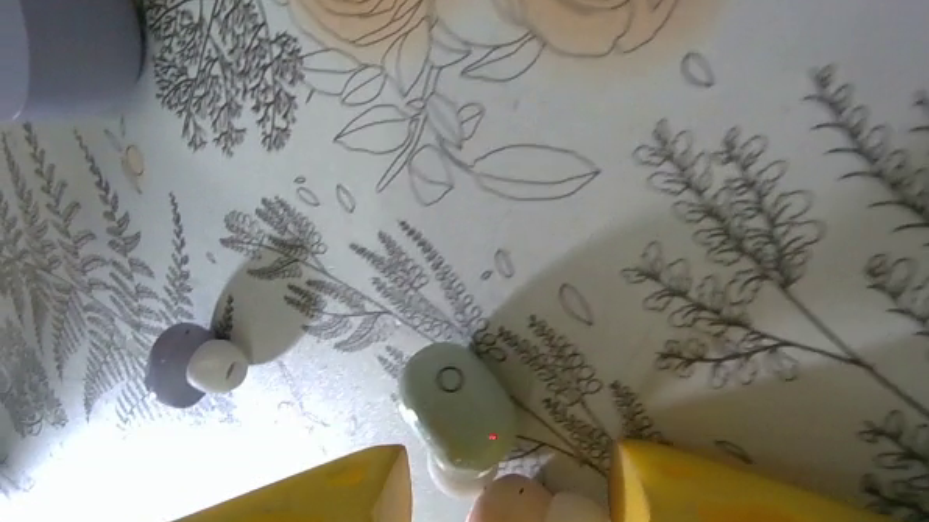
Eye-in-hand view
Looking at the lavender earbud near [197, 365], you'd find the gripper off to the right in this shot.
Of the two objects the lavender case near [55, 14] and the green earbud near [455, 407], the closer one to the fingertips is the green earbud.
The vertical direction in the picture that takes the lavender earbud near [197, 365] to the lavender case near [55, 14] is up.
